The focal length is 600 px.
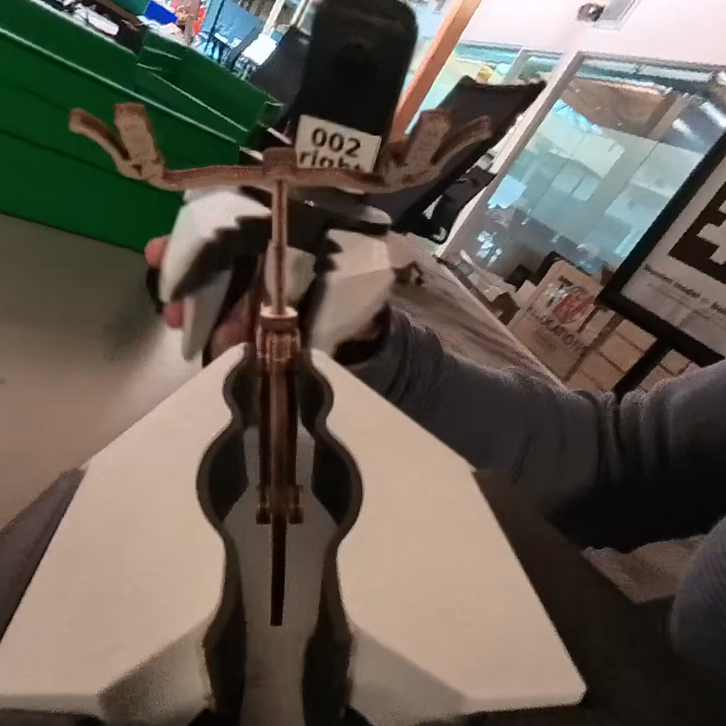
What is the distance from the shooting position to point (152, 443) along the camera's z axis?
97 millimetres

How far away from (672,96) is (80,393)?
6.29 meters

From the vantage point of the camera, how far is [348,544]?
0.266 ft

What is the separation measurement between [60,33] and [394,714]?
585mm

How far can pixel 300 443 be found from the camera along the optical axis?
0.33 meters

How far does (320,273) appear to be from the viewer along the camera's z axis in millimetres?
189

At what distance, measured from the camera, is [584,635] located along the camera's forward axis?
0.235 feet

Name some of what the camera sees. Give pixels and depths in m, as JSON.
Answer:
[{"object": "wooden model", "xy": [275, 291], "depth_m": 0.133}]

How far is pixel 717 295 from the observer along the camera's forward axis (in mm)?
874

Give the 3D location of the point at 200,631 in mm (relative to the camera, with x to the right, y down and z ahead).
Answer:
(-19, 32, 66)

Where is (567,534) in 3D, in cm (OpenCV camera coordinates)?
(13.1, 11.7, 41.0)

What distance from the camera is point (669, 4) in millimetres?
5661

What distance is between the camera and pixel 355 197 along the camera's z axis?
314 mm
